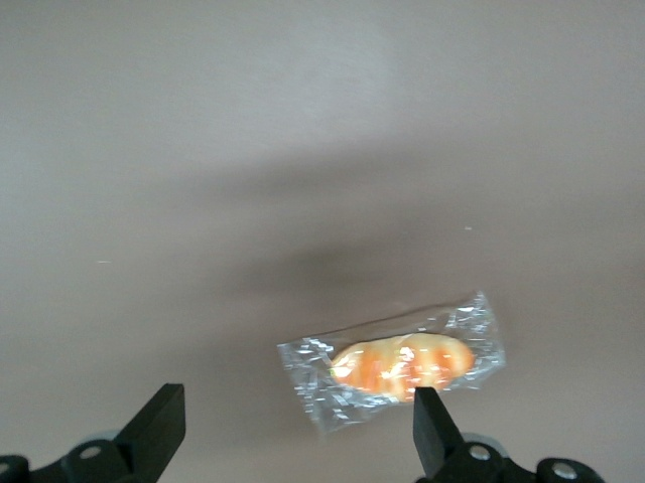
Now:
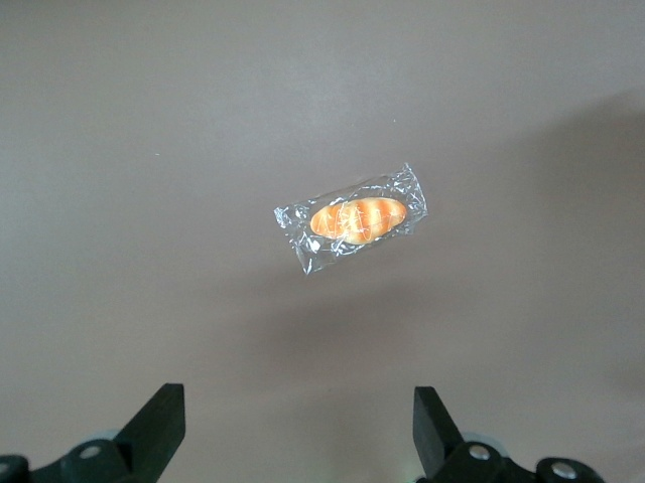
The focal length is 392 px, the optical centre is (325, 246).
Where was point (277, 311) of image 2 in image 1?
[281, 470]
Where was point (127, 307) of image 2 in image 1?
hidden
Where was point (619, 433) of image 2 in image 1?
out of view
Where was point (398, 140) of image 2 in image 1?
[471, 258]
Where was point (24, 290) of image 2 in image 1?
out of view
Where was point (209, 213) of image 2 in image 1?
[186, 346]
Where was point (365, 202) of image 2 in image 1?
[416, 348]
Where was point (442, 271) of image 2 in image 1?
[512, 428]
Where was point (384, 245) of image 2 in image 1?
hidden
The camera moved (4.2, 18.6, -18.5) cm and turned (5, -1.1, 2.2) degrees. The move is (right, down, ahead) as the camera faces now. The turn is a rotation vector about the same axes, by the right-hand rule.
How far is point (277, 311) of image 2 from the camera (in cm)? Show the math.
Match in image 1: (281, 470)
Lens distortion: small
Corrected for the turn = (281, 470) rotated by (-5, 1.1, -2.2) degrees = (296, 519)
Disparity in y = 519 - 311 = 208 px
Pixels from centre = 519 - 246 = 273 px
Depth = (focal length * move down - pixels from centre * move ahead) / disparity = (392 * 18.6 - 273 * (-18.5)) / 208 = (7291.2 - (-5050.5)) / 208 = 12341.7 / 208 = 59.3 cm
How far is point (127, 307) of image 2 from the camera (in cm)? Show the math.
Match in image 1: hidden, so can't triangulate
Depth: about 59.3 cm
